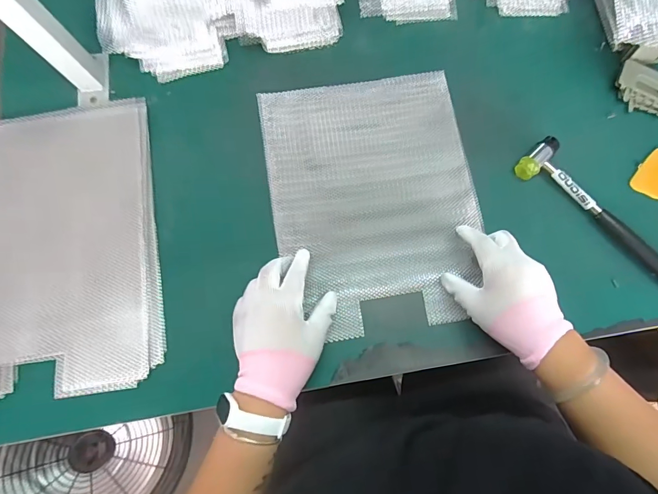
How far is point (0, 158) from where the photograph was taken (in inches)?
19.49

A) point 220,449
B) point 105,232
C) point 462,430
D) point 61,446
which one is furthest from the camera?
point 61,446

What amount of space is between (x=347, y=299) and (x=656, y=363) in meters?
0.88

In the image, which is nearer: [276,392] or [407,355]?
[276,392]

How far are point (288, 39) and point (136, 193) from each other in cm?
27.8

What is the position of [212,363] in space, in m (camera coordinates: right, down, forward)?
(-0.148, 0.152, 0.527)

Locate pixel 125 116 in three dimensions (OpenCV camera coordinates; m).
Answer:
(-0.255, -0.166, 0.530)

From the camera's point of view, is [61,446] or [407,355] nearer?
[407,355]

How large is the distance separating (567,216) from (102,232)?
1.881 feet

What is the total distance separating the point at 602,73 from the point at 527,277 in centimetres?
33.8

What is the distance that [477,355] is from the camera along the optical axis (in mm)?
425

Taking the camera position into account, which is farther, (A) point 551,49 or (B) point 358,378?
(A) point 551,49

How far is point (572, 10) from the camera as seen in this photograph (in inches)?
20.46

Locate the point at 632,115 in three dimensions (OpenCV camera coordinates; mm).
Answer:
(402, -174, 476)

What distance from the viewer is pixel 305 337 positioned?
1.342 ft

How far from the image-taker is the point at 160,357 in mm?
465

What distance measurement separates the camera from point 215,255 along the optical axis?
0.54 meters

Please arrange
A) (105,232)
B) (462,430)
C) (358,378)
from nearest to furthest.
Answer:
(462,430), (358,378), (105,232)

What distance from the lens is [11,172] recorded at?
49.3 centimetres

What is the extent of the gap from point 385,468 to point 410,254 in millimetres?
255

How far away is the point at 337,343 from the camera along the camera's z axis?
454 millimetres

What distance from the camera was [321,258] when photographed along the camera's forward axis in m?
0.48

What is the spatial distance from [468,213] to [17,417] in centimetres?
55.6
